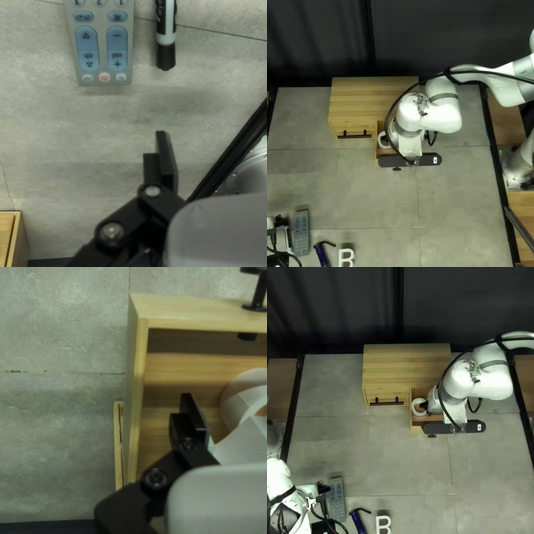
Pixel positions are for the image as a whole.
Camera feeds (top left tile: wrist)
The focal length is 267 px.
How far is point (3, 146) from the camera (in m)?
0.31
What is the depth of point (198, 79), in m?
0.27
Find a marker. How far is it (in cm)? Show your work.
Location: (166, 32)
Edge pixels: (155, 35), (175, 35)
Apparent size = 175 − 155 = 20 px
Actual size ≈ 1.6 cm
Depth = focal length × actual size / apparent size = 267 × 1.6 / 20 = 21.4 cm
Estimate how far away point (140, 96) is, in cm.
27.7
